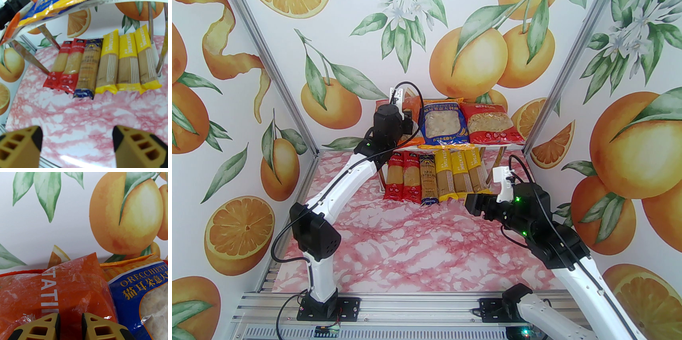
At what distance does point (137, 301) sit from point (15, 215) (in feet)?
0.987

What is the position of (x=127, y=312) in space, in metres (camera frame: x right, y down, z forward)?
(0.052, 0.065, 0.120)

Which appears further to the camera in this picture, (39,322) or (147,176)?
(147,176)

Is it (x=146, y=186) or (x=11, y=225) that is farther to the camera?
(x=146, y=186)

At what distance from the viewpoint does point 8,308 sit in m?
0.090

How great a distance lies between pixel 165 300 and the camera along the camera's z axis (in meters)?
0.121

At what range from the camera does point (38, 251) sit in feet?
1.010

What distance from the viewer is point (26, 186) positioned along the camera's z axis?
21.5cm

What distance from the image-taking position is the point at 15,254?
11.47 inches

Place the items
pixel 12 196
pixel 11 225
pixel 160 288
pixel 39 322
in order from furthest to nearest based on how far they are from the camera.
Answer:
1. pixel 11 225
2. pixel 12 196
3. pixel 160 288
4. pixel 39 322

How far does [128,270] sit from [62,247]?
0.203 m

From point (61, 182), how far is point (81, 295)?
0.250 meters

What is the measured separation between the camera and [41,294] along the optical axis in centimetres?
10.5

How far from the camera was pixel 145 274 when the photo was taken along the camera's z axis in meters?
0.160

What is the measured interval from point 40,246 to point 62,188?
6.38 inches

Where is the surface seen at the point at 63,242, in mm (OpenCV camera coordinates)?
(-54, -37, 317)

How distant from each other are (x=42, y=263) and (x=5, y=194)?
21.9cm

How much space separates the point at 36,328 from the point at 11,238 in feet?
0.895

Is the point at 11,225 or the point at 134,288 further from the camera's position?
the point at 11,225

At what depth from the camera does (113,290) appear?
15.1cm

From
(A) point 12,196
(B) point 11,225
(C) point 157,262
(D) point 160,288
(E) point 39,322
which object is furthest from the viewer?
(B) point 11,225

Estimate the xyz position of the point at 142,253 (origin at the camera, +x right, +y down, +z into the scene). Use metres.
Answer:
(0.229, -0.009, 0.426)

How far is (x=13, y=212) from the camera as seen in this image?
0.236m
